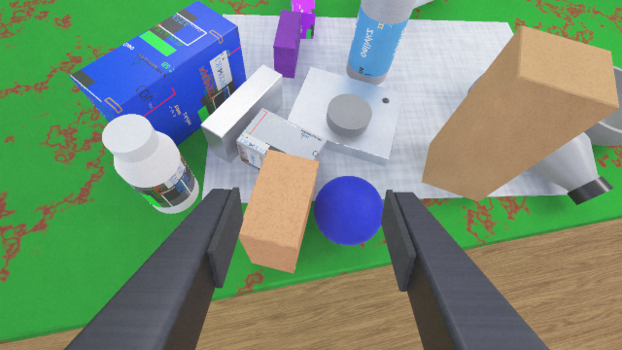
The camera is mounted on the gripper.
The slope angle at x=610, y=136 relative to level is 85°.
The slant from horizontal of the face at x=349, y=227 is 49°.
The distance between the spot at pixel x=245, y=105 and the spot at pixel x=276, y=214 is 13 cm.
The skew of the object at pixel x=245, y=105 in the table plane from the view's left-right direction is 58°.
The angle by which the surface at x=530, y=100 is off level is 90°.
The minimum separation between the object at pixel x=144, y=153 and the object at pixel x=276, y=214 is 7 cm.
